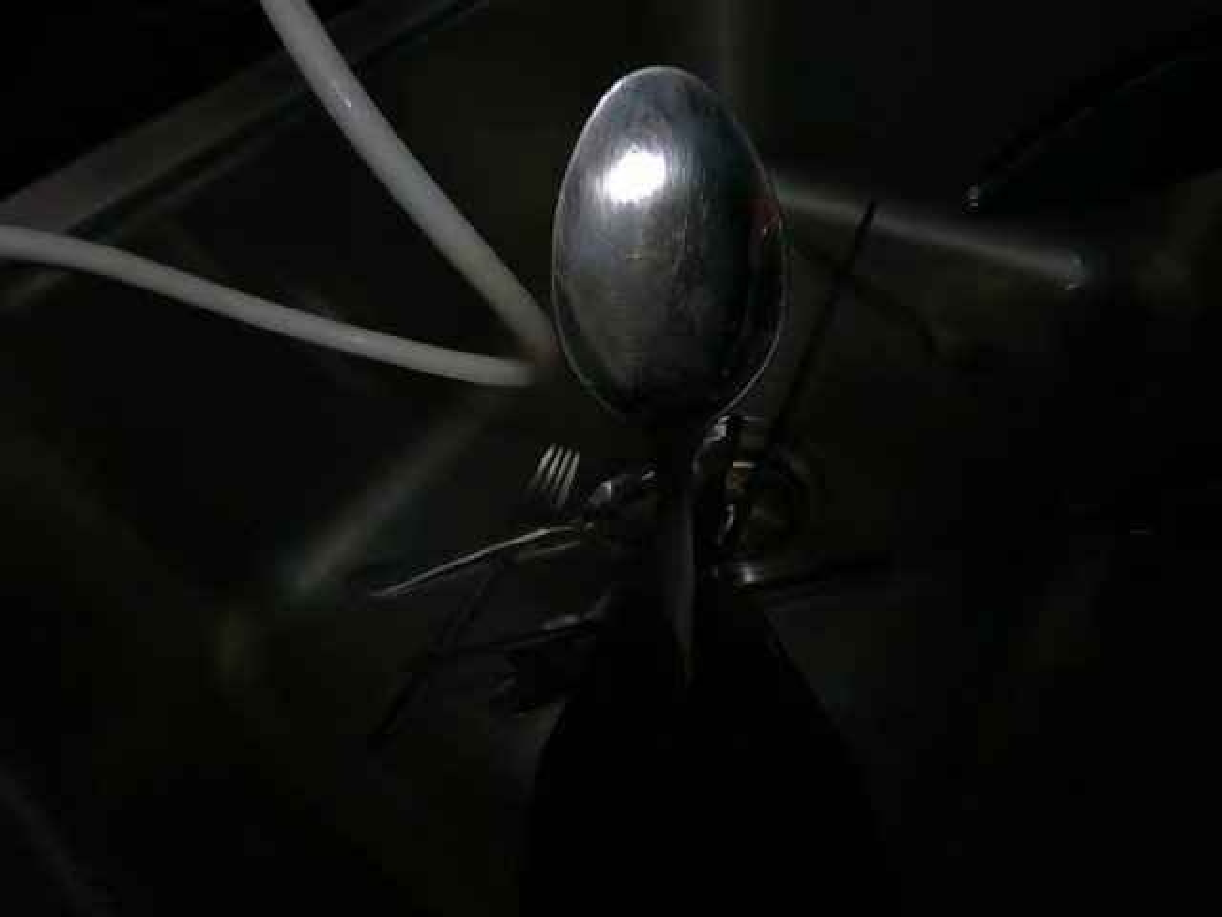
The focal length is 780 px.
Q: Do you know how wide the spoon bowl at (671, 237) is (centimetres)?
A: To grasp the spoon bowl at (671, 237), the gripper must open about 3.7 centimetres.
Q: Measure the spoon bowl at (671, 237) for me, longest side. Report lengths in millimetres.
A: The overall length of the spoon bowl at (671, 237) works out to 54 millimetres.
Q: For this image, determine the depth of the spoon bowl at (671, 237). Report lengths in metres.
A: Relative to the camera, the spoon bowl at (671, 237) sits at a depth of 0.118 metres.
